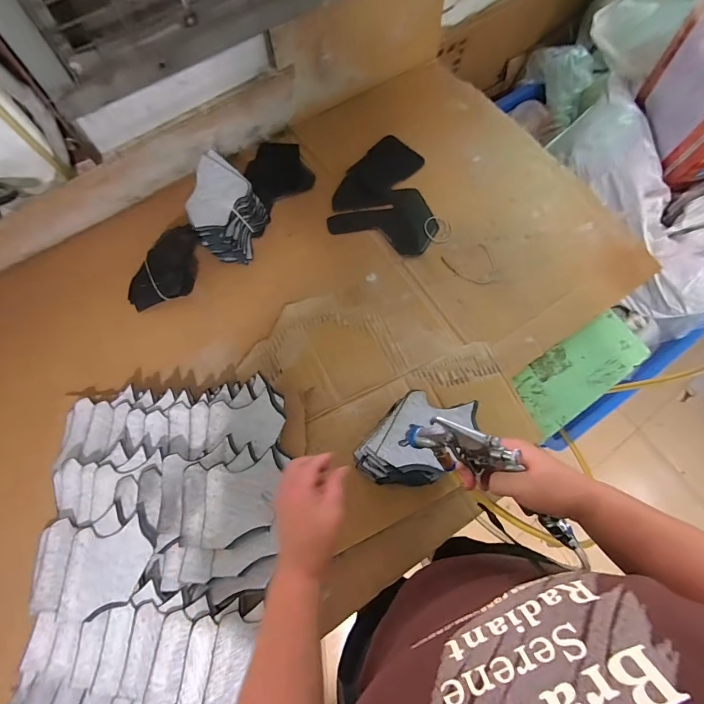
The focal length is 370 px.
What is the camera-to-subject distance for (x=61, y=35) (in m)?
0.447

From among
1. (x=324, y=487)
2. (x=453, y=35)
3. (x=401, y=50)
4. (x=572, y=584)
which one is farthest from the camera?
(x=453, y=35)

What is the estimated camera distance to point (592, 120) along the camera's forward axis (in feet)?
2.552

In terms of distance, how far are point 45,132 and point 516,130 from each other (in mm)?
761

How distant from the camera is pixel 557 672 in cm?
20.3

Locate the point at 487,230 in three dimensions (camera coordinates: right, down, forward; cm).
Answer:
(23.7, -21.3, 65.7)

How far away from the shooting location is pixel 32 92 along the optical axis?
1.541 feet

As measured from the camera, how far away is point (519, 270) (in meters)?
0.638

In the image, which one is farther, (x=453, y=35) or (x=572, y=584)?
(x=453, y=35)

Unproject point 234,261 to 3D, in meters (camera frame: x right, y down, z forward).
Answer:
(-0.199, -0.153, 0.633)

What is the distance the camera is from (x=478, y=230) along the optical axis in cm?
65.7

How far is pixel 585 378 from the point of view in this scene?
0.602m

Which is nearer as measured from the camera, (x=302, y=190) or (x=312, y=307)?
(x=312, y=307)

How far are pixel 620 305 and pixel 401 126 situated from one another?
0.655 m

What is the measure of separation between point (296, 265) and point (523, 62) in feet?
3.196

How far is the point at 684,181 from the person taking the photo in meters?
0.746

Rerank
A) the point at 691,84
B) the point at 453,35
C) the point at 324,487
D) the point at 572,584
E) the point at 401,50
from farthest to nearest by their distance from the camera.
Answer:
the point at 453,35 > the point at 401,50 > the point at 691,84 > the point at 324,487 > the point at 572,584

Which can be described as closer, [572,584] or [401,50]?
[572,584]

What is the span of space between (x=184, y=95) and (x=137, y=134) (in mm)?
101

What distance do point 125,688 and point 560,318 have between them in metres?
0.780

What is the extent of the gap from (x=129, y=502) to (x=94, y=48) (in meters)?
0.592

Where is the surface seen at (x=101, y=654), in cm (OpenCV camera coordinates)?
(-30.8, 37.2, 46.0)

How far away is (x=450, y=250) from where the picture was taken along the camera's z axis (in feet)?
2.113
